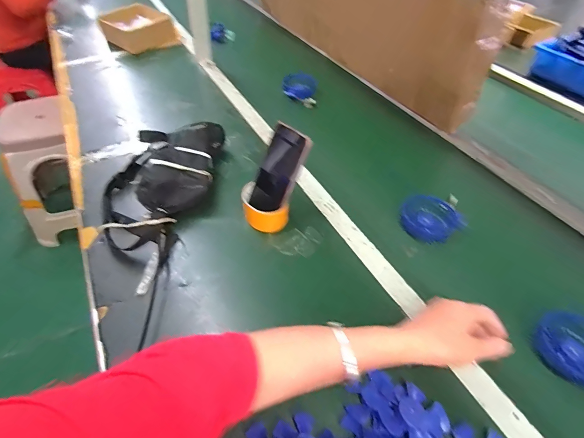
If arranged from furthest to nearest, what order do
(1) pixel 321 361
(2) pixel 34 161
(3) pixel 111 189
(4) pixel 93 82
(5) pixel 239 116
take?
(2) pixel 34 161 > (4) pixel 93 82 > (5) pixel 239 116 > (3) pixel 111 189 > (1) pixel 321 361

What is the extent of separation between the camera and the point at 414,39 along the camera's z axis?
778mm

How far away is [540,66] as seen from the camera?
965mm

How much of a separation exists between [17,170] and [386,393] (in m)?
1.357

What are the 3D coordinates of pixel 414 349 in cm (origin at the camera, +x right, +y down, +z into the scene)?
(13.1, 14.1, 38.2)

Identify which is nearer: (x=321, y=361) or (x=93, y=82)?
(x=321, y=361)

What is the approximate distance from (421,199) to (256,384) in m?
0.455

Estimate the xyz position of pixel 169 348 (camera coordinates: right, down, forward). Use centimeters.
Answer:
(-11.2, 11.9, 30.5)

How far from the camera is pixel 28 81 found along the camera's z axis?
4.675 ft

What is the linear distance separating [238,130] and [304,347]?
566 mm

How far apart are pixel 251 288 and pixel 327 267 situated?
147mm

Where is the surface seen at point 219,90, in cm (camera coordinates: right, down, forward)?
(-18.7, -32.8, 86.1)

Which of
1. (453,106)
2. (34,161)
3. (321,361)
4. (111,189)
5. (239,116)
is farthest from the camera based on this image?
(34,161)

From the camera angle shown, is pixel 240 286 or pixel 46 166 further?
pixel 46 166

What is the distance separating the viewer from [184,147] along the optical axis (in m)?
0.615

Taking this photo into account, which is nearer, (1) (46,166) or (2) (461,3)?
(2) (461,3)

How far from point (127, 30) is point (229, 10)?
0.354 m

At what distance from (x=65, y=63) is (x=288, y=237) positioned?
911mm

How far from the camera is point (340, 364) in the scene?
348 millimetres

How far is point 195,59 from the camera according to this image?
3.274 feet

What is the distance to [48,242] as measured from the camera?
130.8 centimetres

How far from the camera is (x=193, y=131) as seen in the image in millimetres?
638

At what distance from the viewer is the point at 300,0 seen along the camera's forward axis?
105.7 centimetres
